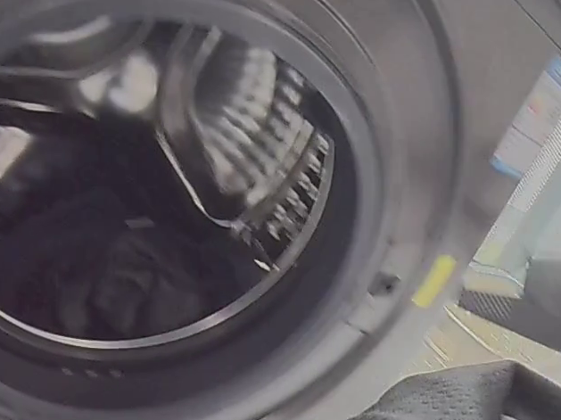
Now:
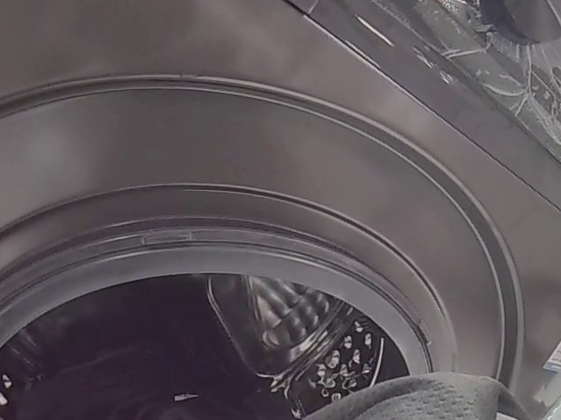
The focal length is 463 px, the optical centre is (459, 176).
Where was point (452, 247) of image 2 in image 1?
[391, 10]
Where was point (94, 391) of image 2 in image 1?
[49, 236]
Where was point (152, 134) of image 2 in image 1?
out of view
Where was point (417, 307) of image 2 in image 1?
[359, 74]
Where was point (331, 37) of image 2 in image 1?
out of view
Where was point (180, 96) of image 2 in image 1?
out of view
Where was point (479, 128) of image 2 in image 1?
out of view
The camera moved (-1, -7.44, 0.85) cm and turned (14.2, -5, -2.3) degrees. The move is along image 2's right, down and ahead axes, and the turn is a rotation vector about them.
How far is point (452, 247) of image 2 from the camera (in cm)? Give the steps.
Same point in image 1: (391, 10)
Lens distortion: too large to triangulate
Depth ≈ 27.6 cm
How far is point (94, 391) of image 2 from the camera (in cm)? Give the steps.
Same point in image 1: (49, 236)
Lens distortion: too large to triangulate
Depth ≈ 33.4 cm
